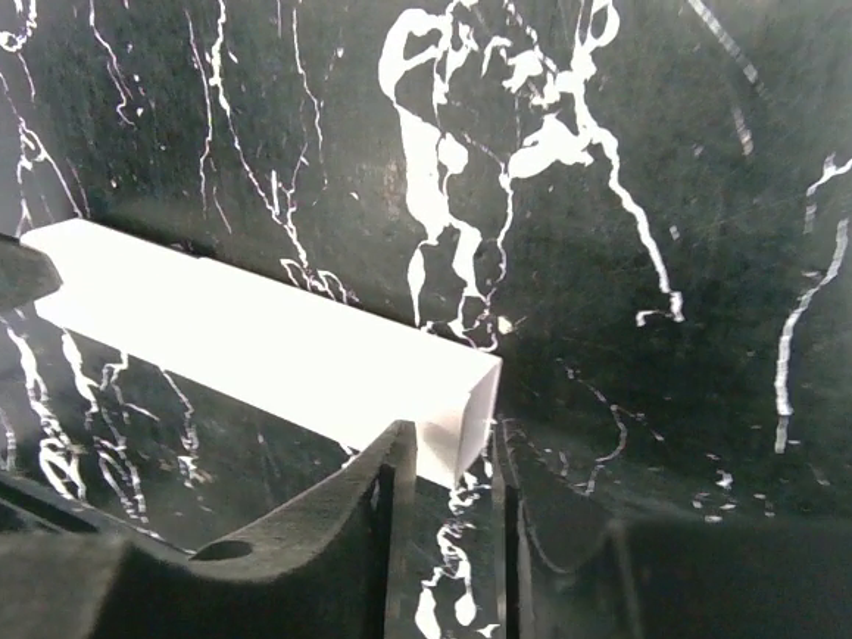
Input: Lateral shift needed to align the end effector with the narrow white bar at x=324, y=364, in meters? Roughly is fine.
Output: Close to 0.03 meters to the left.
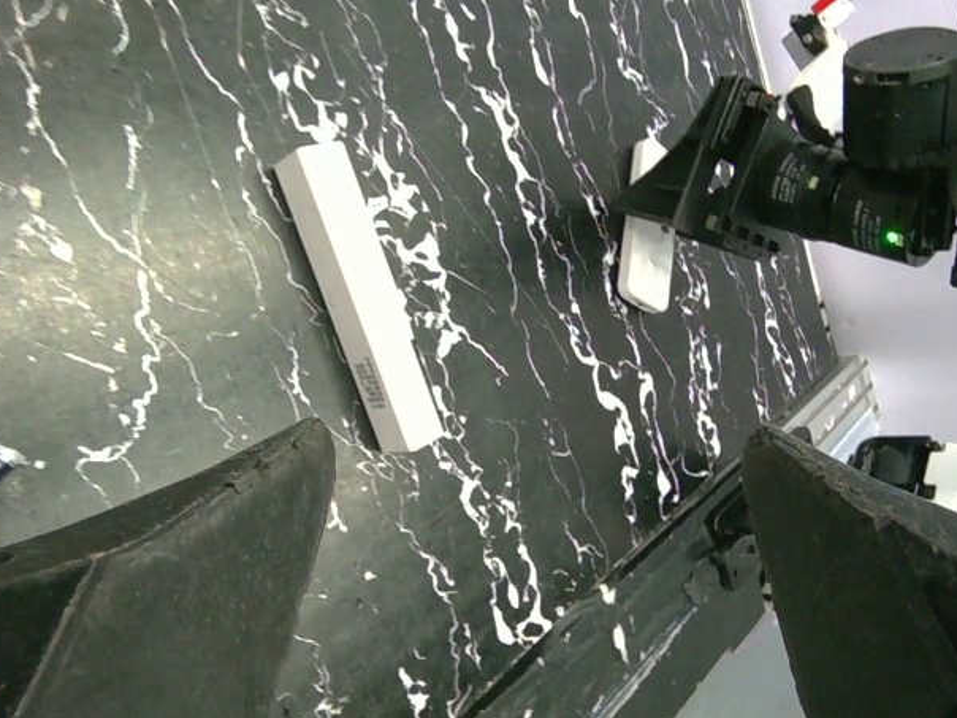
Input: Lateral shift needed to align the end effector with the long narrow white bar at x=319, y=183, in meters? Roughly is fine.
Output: Close to 0.10 meters to the left.
